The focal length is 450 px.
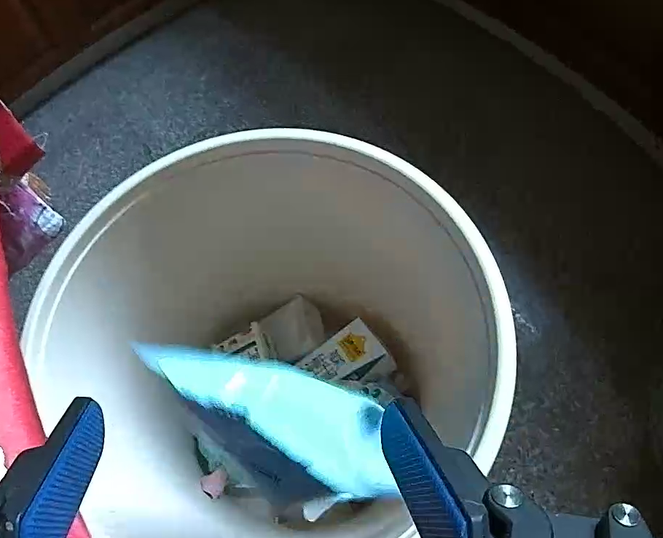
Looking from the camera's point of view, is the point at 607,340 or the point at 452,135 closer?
the point at 607,340

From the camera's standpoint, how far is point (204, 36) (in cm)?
111.3

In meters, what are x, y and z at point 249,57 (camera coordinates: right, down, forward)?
(-0.184, -0.534, 1.039)

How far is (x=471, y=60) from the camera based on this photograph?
94.3 centimetres

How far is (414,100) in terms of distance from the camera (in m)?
0.91

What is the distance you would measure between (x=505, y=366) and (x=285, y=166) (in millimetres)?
180

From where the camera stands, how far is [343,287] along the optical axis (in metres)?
0.39

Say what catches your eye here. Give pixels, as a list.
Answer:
- packet [275, 419]

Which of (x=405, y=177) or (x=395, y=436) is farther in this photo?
(x=405, y=177)

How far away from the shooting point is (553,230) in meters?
0.73

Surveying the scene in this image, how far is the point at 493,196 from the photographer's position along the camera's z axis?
30.64 inches

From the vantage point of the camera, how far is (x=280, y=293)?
16.59 inches

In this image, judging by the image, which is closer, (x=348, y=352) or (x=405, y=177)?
(x=405, y=177)

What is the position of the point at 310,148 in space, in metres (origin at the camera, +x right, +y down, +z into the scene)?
(-0.011, -0.072, 0.265)

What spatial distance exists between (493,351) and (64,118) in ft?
4.11

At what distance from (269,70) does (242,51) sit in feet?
0.42

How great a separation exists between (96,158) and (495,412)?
1.03m

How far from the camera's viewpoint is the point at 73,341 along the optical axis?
242 millimetres
